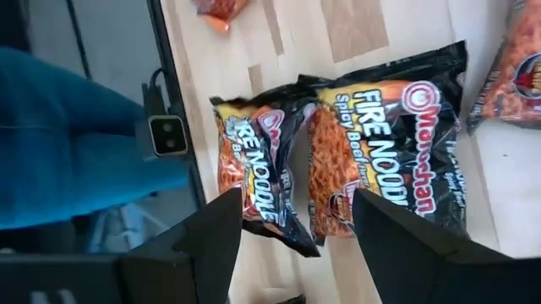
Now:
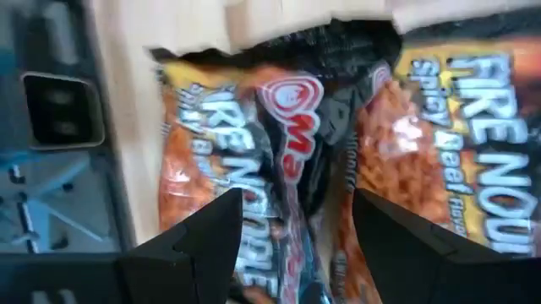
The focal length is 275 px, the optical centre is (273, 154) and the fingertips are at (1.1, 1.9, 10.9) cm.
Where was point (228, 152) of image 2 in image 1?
[248, 149]
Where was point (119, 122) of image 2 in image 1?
[195, 137]
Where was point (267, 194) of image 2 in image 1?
[268, 168]
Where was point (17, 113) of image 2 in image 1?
[150, 138]
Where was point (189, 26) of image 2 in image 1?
[230, 83]
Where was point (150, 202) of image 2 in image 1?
[213, 180]
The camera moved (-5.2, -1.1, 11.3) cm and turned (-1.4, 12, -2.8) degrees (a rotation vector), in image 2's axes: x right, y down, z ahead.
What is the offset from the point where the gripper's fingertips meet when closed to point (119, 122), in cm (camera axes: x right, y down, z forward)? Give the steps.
Match in image 1: (195, 137)
Lens distortion: small, but the shift is too small to rely on once the turn is undone
Estimated depth ≈ 18.3 cm
Right of the camera = (x - centre x) × depth / focal length = (119 - 273) × 18.3 / 275 = -10.2 cm
Down from the camera = (y - centre y) × depth / focal length = (122 - 154) × 18.3 / 275 = -2.1 cm
From the fingertips = (right, down, depth) - fingertips = (-10.2, -2.1, 18.3) - (1.1, 1.9, 10.9) = (-11.3, -4.0, 7.4) cm
Would the fingertips close on that exact spot? no
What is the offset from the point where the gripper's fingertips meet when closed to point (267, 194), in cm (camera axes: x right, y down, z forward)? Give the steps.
Match in image 1: (268, 168)
Lens distortion: small
Without the rotation = (268, 168) rotated by (1.4, -12, 2.8) degrees = (209, 160)
Shift in x = 209 - 267 = -58 px
Pixels from centre = 209 - 273 = -64 px
Depth = (focal length × move right - pixels from centre × move ahead) / shift = (275 × (-5.2) - (-64) × 11.3) / (-58) = (-1430 - (-723.2)) / (-58) = -706.8 / (-58) = 12.2 cm
Right of the camera = (x - centre x) × depth / focal length = (267 - 273) × 12.2 / 275 = -0.3 cm
Down from the camera = (y - centre y) × depth / focal length = (194 - 154) × 12.2 / 275 = 1.8 cm
From the fingertips = (right, down, depth) - fingertips = (-0.3, 1.8, 12.2) - (1.1, 1.9, 10.9) = (-1.4, -0.1, 1.3) cm
Would the fingertips close on that exact spot? maybe
